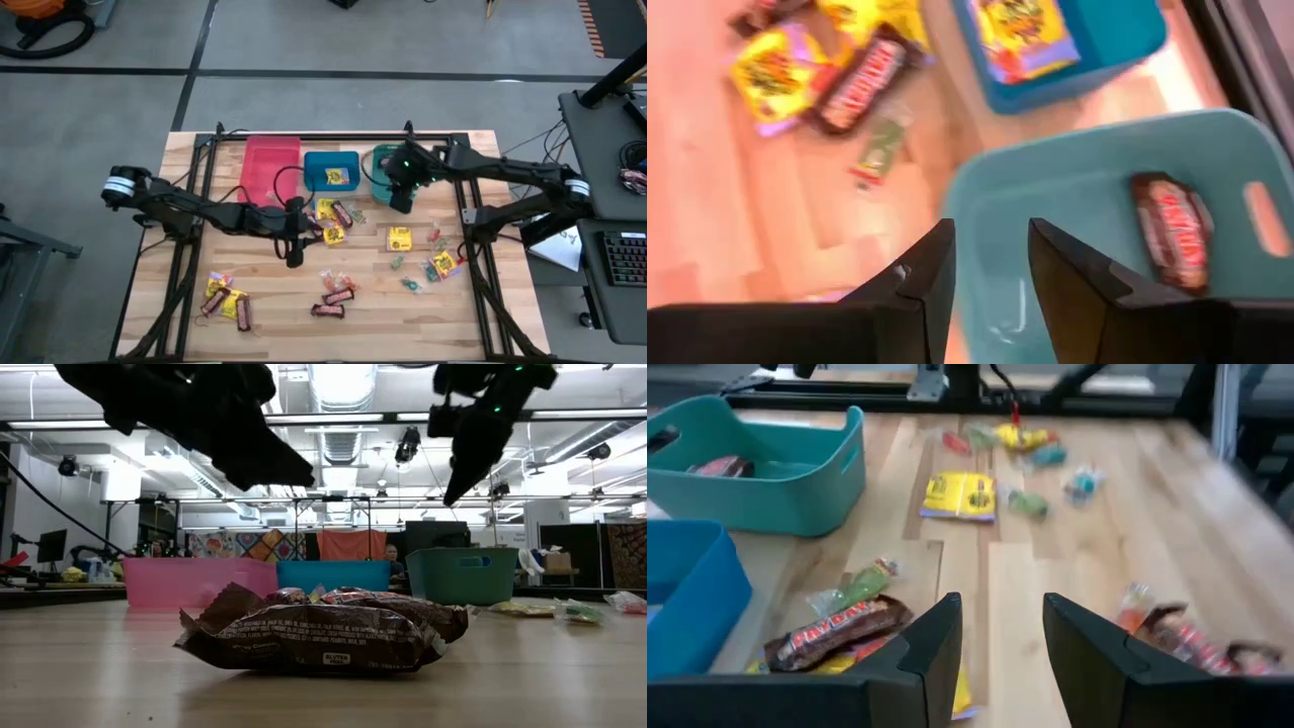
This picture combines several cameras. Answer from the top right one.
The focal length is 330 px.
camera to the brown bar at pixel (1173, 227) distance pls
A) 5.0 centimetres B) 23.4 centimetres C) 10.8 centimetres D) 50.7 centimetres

B) 23.4 centimetres

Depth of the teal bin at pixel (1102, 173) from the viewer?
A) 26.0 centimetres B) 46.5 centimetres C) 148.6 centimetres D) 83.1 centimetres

A) 26.0 centimetres

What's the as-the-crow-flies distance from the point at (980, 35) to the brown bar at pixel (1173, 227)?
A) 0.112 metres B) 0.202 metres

B) 0.202 metres

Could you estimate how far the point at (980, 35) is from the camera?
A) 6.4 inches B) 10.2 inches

B) 10.2 inches

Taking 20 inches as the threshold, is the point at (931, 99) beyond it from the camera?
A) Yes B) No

B) No

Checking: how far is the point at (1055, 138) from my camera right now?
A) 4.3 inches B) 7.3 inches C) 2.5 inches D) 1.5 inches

B) 7.3 inches

